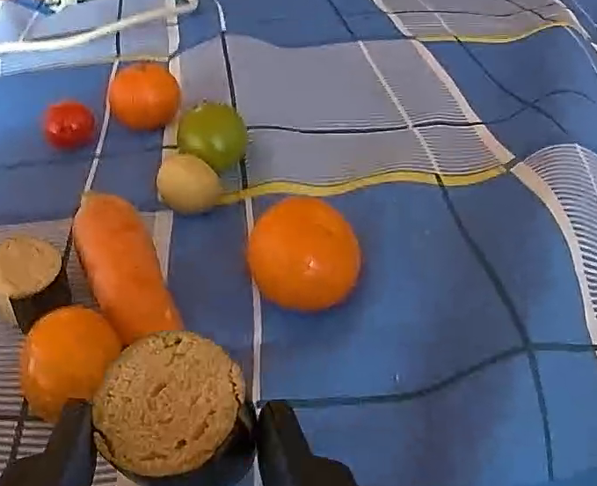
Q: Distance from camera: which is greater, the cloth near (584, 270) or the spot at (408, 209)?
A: The spot at (408, 209)
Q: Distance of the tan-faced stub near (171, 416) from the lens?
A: 10.6 centimetres
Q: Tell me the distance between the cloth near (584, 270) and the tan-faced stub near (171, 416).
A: 17.1 centimetres
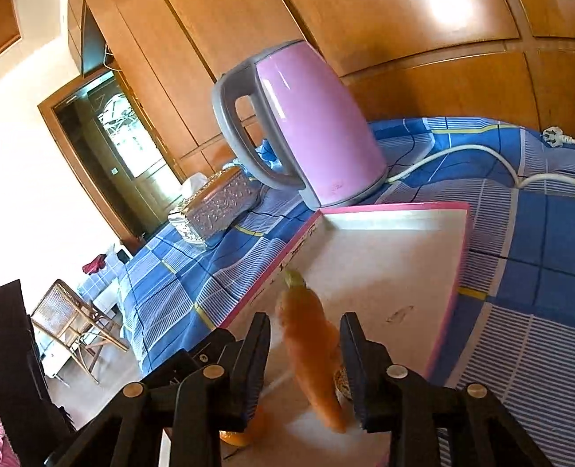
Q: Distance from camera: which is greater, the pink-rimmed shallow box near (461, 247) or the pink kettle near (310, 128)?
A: The pink kettle
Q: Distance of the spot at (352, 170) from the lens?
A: 34.9 centimetres
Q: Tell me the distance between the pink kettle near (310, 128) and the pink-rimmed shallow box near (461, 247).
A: 23.2 centimetres
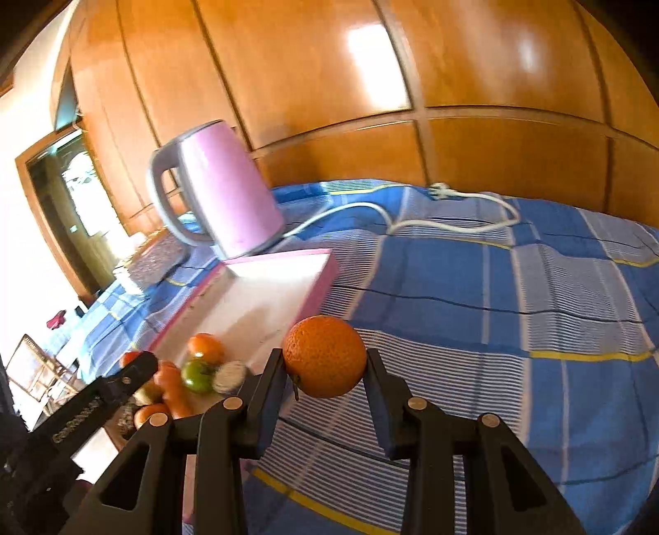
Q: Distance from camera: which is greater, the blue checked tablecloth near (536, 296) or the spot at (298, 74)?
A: The spot at (298, 74)
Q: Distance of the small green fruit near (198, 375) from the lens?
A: 19.8 centimetres
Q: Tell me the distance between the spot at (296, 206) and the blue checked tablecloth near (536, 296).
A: 47.5 centimetres
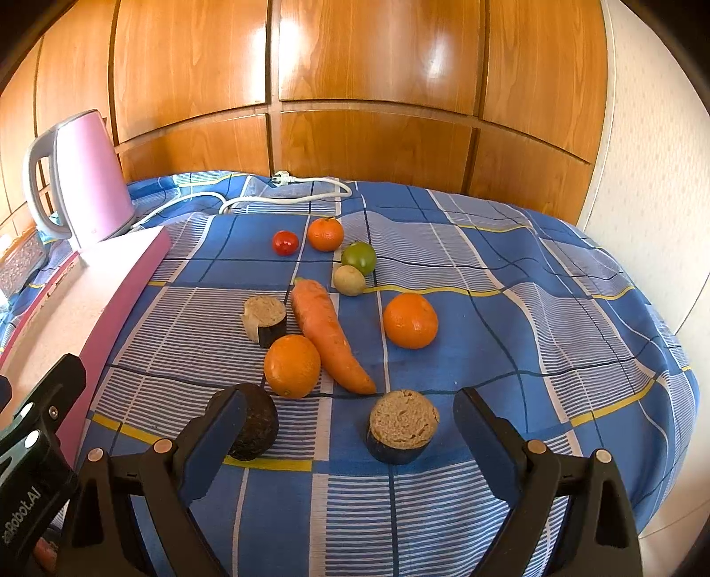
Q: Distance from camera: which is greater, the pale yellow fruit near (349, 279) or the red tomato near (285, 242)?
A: The red tomato
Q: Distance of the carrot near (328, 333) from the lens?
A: 17.4 centimetres
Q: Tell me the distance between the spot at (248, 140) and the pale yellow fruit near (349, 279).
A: 39.5 centimetres
